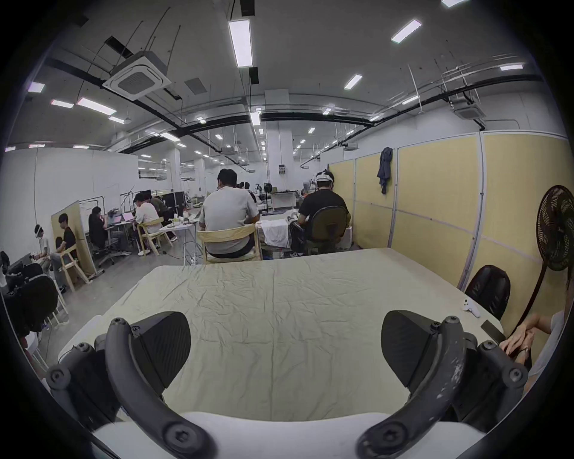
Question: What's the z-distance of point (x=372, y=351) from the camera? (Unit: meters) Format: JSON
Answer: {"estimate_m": 0.432}

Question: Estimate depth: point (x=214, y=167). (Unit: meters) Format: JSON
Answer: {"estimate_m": 7.541}

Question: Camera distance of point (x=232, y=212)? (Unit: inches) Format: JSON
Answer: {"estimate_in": 53.1}

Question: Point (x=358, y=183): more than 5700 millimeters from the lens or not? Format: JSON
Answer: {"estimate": false}

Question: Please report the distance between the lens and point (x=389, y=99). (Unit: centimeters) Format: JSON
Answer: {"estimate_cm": 498.7}

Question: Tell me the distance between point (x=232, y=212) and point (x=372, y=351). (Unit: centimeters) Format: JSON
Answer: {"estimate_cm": 130.6}

